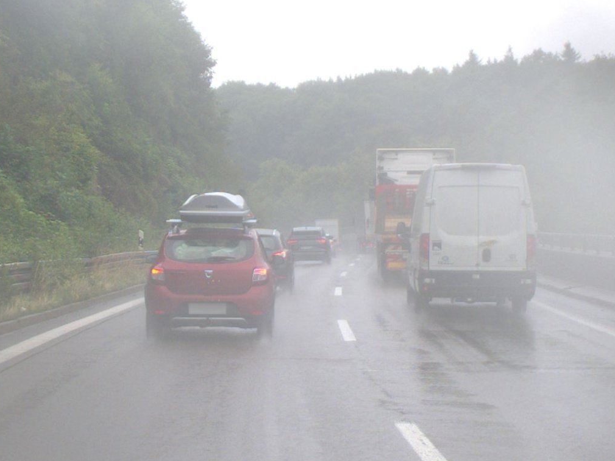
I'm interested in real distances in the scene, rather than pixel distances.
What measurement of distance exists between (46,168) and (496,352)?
28706 mm

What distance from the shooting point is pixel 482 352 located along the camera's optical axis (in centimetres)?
3438

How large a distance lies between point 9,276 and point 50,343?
22.4 ft

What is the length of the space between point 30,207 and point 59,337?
25.6 metres

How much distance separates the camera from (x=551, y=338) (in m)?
34.3

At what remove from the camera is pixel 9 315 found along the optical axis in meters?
27.7

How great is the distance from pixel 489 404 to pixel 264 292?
332 inches

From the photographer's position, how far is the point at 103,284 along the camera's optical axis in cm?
3930

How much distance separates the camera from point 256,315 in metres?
26.6

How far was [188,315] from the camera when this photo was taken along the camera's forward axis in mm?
26611

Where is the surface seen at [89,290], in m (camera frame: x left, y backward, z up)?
(3.99, -38.08, -1.08)

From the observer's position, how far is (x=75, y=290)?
36.8 metres

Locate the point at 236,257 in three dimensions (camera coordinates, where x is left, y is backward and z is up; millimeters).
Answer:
(905, -26765, -339)

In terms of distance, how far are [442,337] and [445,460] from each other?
2078cm

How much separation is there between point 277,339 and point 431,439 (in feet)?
38.7

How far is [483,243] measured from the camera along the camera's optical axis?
112 feet

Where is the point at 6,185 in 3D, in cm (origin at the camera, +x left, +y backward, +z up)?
(748, -5167, 111)

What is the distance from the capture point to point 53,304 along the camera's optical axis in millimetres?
33090
